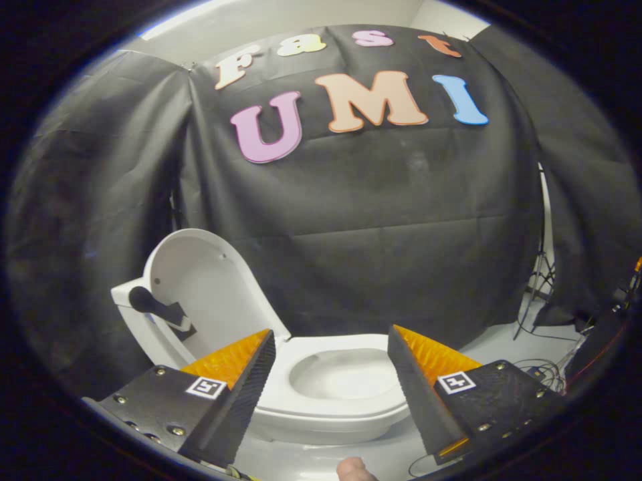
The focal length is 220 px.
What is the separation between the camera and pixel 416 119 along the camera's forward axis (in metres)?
0.63

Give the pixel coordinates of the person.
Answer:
(356,469)

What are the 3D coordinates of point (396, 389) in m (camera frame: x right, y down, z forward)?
(0.137, 0.319, 0.299)

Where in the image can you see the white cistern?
(129, 314)

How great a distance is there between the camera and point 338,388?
17.67 inches

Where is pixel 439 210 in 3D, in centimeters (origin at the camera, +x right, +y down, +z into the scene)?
(39.5, -11.8, 65.3)

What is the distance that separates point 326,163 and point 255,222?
365 millimetres

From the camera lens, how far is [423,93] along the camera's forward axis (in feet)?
1.98

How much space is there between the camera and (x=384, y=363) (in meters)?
0.47

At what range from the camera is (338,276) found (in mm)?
769

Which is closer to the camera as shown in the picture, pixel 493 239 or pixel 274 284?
pixel 493 239

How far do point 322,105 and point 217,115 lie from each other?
0.51 meters

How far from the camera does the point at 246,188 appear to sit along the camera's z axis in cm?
81.5

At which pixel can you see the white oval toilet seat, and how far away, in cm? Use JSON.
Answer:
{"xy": [297, 398], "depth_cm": 32.1}

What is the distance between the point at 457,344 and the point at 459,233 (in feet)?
1.77

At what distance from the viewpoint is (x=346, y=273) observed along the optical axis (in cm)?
75.9

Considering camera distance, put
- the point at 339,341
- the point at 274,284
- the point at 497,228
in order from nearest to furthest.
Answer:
1. the point at 339,341
2. the point at 497,228
3. the point at 274,284

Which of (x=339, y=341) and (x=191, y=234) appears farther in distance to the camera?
(x=339, y=341)

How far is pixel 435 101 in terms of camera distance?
602mm

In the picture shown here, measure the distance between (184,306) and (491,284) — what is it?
0.97 meters

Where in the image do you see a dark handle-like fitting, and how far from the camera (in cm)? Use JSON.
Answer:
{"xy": [156, 307], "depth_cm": 27.0}

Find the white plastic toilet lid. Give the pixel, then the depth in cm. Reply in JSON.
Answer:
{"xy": [202, 277], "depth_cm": 45.7}
